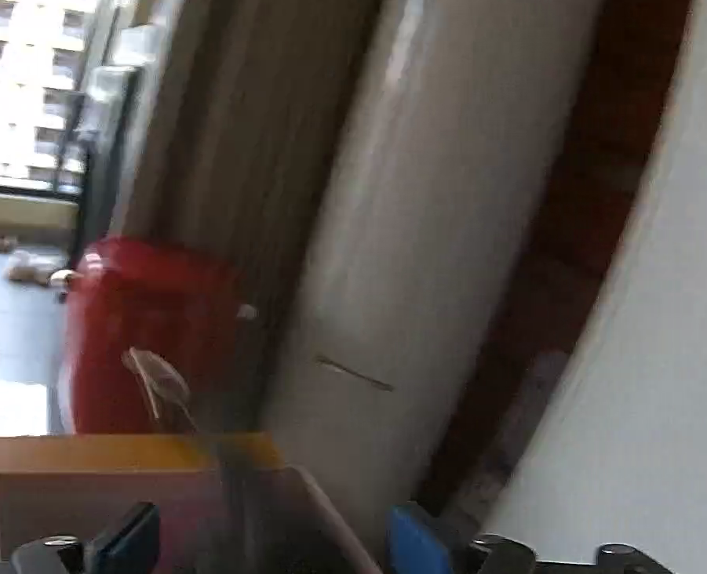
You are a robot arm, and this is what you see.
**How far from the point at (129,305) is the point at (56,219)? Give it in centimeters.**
approx. 186.4 centimeters

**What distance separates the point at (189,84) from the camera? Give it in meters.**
approx. 0.894 meters

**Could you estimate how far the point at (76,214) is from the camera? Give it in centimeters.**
approx. 128.6 centimeters

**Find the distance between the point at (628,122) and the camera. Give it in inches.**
approx. 32.7 inches

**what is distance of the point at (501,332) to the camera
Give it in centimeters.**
approx. 101.7 centimeters

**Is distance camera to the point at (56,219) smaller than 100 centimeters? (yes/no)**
no

